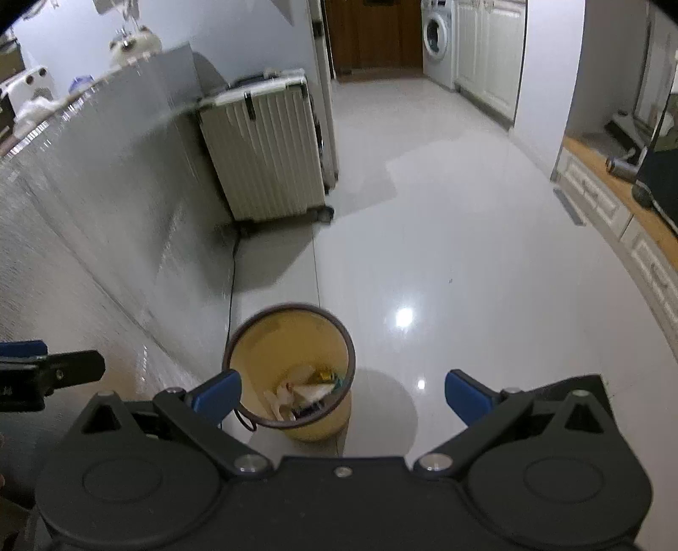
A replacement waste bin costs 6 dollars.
which is deeper the spot at pixel (224, 69) or the spot at pixel (197, 381)
the spot at pixel (224, 69)
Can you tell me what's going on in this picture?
A black gripper with blue pads points down at a yellowish bin holding some rubbish on a shiny pale floor, with a ribbed suitcase, a washing machine and white cabinets further back.
From the camera, how far is the spot at pixel (443, 238)? Roughly is fine.
1063 millimetres
Please tell me whether the spot at pixel (312, 43) or the spot at pixel (190, 323) is farther from the camera.
the spot at pixel (312, 43)
So how far away from us is the trash bin at (290, 366) in this picture? Roughly is fine.
766 millimetres
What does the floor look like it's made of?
Glossy pale tiles
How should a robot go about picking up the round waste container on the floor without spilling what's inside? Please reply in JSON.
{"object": "round waste container", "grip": "hold the rim firmly", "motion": "lift slowly and keep it upright", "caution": "it has rubbish inside, so avoid tipping it"}
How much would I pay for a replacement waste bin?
A replacement waste bin would cost you 6 dollars.
